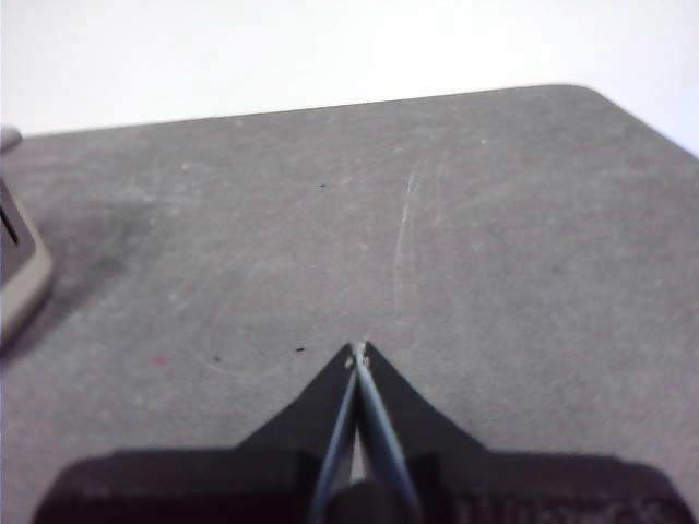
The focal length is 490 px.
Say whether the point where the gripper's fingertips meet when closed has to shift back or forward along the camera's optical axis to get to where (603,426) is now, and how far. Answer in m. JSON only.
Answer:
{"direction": "forward", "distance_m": 0.118}

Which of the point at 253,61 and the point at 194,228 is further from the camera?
the point at 253,61

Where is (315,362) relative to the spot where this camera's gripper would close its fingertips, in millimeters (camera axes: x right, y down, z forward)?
(-27, 32, 173)

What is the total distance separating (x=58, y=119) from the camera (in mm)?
725

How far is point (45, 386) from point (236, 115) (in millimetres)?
523

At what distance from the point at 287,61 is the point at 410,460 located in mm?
700

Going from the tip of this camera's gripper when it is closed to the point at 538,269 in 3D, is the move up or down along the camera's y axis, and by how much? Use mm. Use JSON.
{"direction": "up", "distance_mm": 23}

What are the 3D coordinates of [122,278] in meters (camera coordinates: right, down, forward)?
(-0.186, 0.015, 0.392)

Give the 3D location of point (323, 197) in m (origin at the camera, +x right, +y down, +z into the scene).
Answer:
(-0.034, -0.062, 0.481)

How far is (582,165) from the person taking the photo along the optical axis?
19.08 inches

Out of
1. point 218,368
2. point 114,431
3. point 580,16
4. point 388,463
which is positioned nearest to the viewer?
point 388,463

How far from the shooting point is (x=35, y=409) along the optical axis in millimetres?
285

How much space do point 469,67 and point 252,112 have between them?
0.32m

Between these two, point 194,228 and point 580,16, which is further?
point 580,16

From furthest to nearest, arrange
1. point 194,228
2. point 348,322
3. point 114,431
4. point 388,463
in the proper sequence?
point 194,228 > point 348,322 > point 114,431 > point 388,463

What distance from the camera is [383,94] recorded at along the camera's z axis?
2.362 ft

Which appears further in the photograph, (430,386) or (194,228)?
(194,228)

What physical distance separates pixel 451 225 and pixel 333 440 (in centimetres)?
34.4

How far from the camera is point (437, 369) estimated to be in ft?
0.92

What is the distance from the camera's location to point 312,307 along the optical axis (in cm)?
33.9

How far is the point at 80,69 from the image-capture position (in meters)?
0.69

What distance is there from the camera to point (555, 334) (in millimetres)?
295

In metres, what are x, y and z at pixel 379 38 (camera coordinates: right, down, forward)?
(0.029, -0.306, 0.681)

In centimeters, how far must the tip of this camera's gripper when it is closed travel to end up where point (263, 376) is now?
18.1

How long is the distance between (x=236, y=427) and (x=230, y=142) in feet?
1.51

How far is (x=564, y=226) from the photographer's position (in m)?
0.39

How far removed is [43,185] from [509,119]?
0.56 meters
